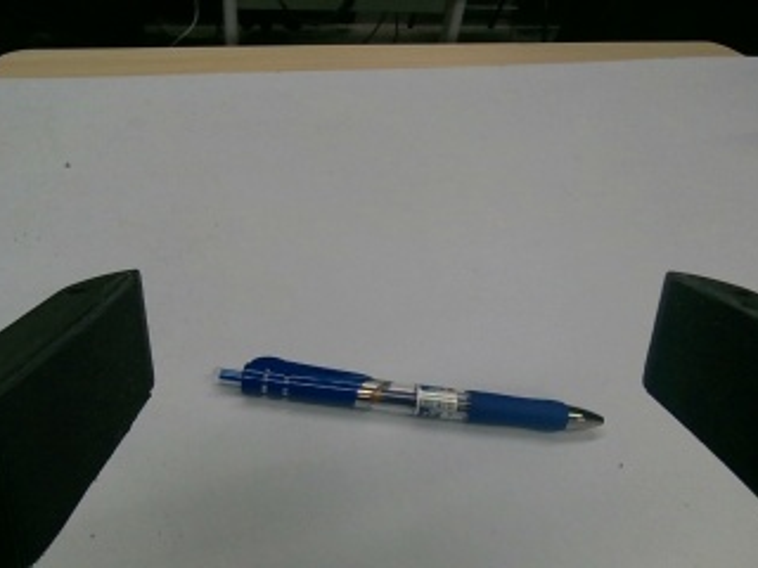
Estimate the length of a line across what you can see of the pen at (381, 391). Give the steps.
Physical size ≈ 15.2 cm
Opposite edges: (219, 370), (601, 421)
Apparent size = sqrt((601 - 219)^2 + (421 - 370)^2) = 385 px
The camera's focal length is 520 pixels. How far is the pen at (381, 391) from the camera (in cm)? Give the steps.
Distance from the camera = focal length * physical size / apparent size = 520 * 15.2 / 385 = 20.5 cm
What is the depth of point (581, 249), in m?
0.288
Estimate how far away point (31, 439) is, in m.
0.061
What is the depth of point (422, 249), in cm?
27.1
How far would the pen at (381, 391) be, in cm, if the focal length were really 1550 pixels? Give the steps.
Distance from the camera = focal length * physical size / apparent size = 1550 * 15.2 / 385 = 61.2 cm
